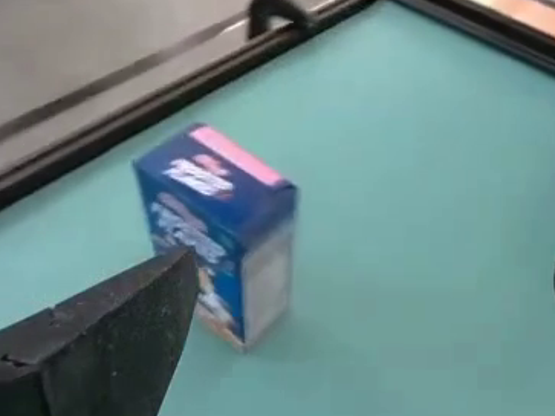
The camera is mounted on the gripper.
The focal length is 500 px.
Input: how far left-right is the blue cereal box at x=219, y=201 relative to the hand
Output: 6.3 cm to the left
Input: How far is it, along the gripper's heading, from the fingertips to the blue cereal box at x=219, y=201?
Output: 11.4 cm
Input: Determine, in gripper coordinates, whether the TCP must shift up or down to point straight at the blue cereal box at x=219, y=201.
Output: down
